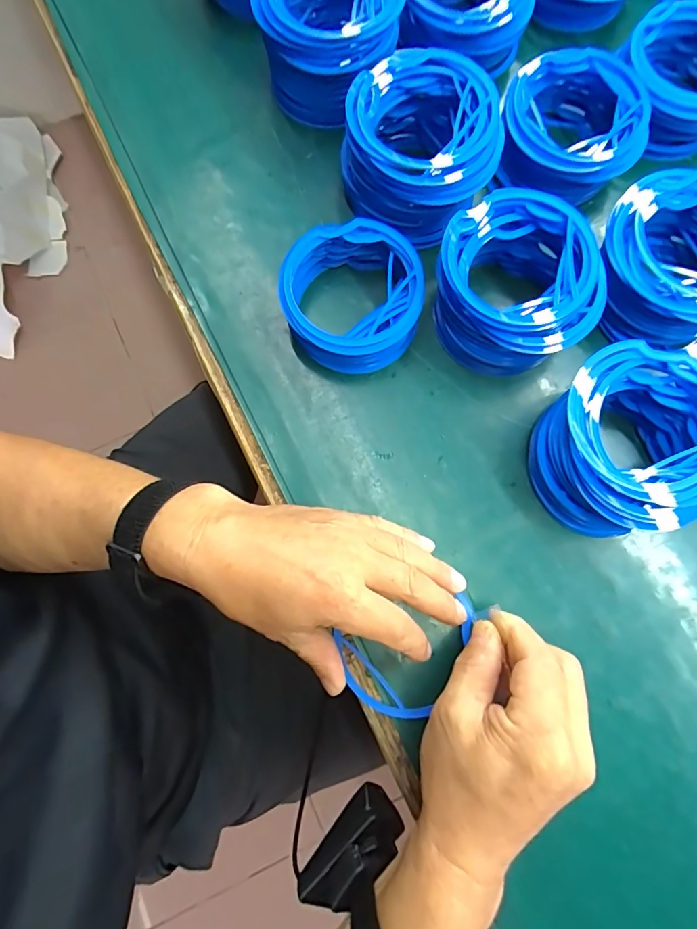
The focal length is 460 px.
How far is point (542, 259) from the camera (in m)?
0.29
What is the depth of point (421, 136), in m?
0.30
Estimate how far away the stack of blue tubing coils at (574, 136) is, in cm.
34.9
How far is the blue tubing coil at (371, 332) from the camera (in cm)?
33.0
